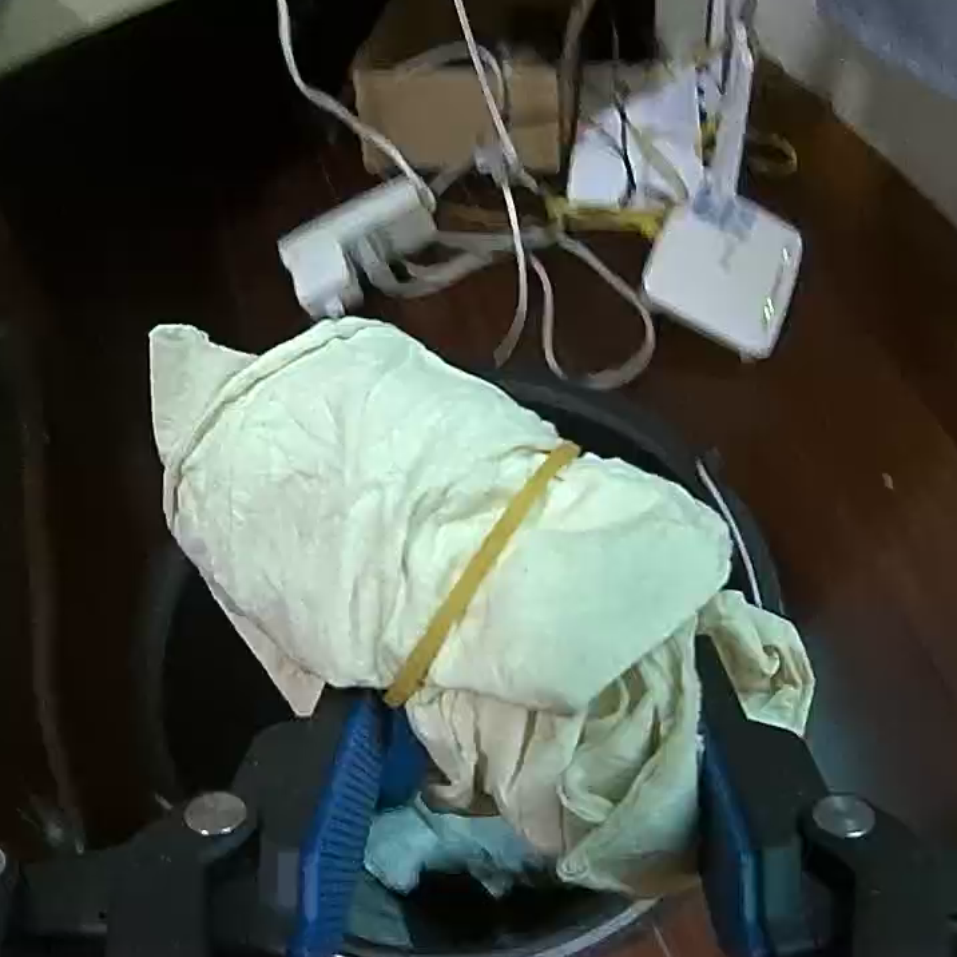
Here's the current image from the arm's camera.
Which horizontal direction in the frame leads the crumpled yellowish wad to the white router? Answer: right
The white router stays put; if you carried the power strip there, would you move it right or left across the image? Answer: right
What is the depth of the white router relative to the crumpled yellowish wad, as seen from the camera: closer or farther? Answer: farther
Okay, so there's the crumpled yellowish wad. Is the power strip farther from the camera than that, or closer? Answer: farther
